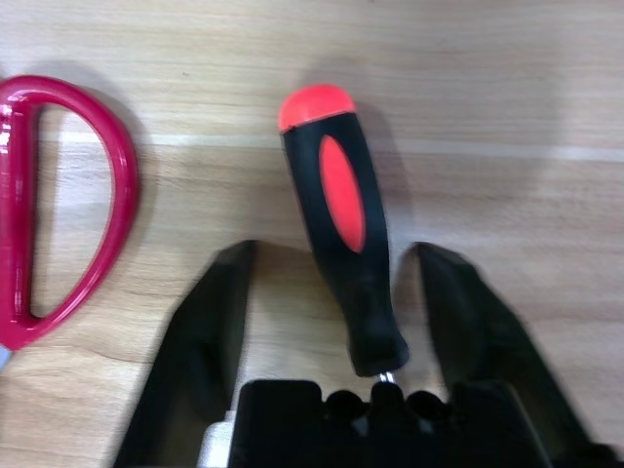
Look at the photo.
The Euclidean distance from the orange-and-black screwdriver near (335, 214) to pixel (175, 361) measures 55 mm.
The orange-and-black screwdriver near (335, 214) is at a depth of 105 mm.
The actual distance between pixel (114, 323) and pixel (223, 379) is close to 68 mm.
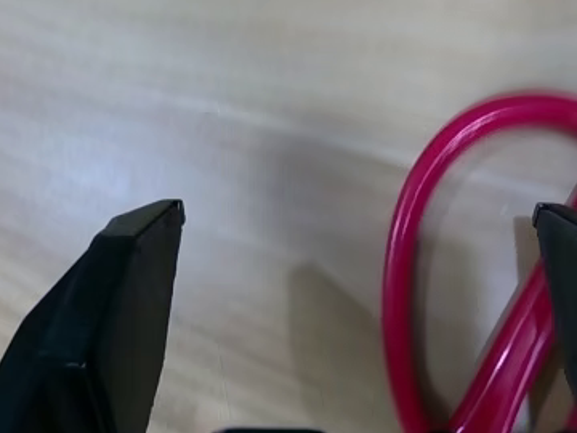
The Euclidean distance from pixel (112, 400) to pixel (276, 353) measures 61 mm.
Pixel (92, 182) is at a depth of 167 mm.
The actual distance between pixel (439, 218) and pixel (68, 169) is close to 98 mm.
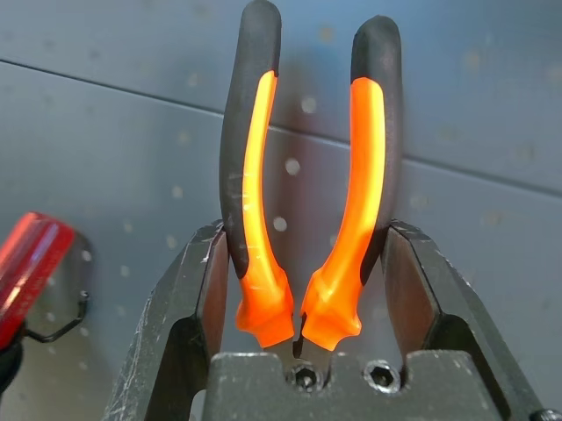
The Euclidean distance from pixel (414, 153) to the orange-and-black-handled pliers near (363, 183) measures 32 mm.
The orange-and-black-handled pliers near (363, 183) is at a depth of 115 mm.
The actual distance between pixel (125, 196) and pixel (27, 92) is close to 75 mm.
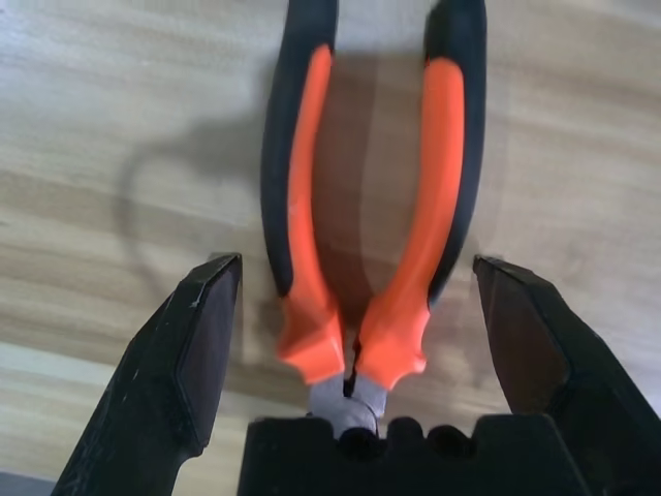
The Euclidean distance from the pliers near (438, 171) to pixel (634, 472) measures 69 mm.
The pliers near (438, 171) is at a depth of 102 mm.
The actual distance between pixel (423, 43) and pixel (482, 116) is close to 26 mm.
